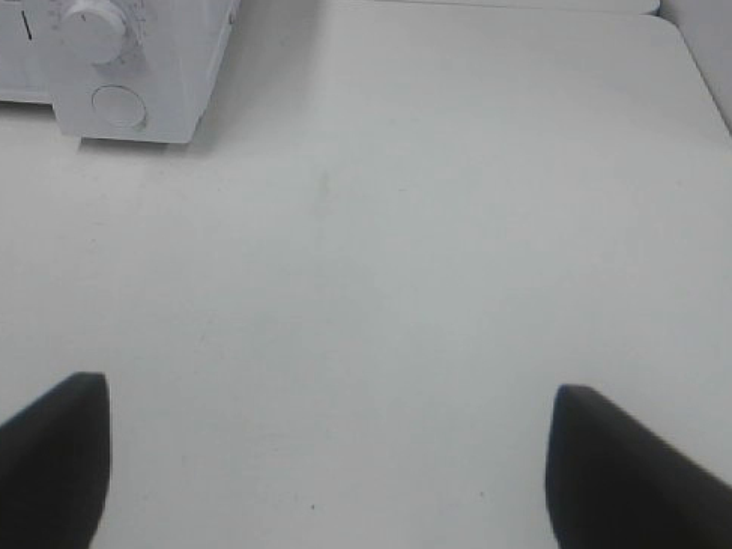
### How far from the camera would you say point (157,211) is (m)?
About 0.491 m.

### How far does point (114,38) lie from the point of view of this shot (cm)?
Roughly 43.4 cm.

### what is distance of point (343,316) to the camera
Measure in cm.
Roughly 44.3 cm.

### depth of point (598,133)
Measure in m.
It's about 0.567 m away.

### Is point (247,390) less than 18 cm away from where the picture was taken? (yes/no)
no

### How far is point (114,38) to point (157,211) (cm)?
My estimate is 11.3 cm.

